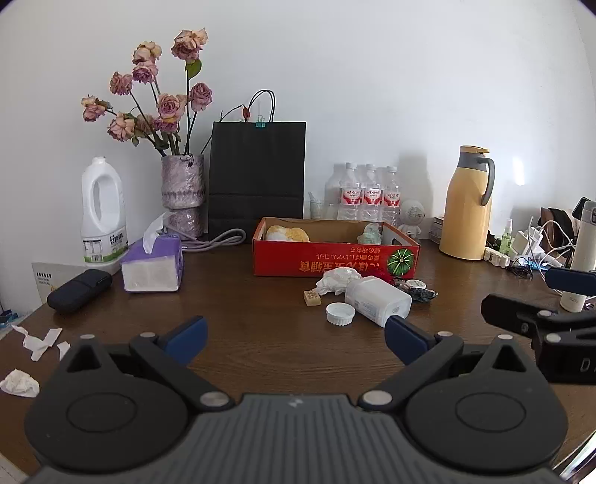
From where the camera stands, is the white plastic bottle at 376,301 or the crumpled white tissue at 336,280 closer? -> The white plastic bottle
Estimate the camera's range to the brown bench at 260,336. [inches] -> 13.6in
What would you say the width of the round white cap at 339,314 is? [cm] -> 4.1cm
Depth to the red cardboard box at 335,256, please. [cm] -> 51.3cm
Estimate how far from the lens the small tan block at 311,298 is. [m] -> 0.427m
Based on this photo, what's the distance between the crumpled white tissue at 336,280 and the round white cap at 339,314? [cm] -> 9.5cm
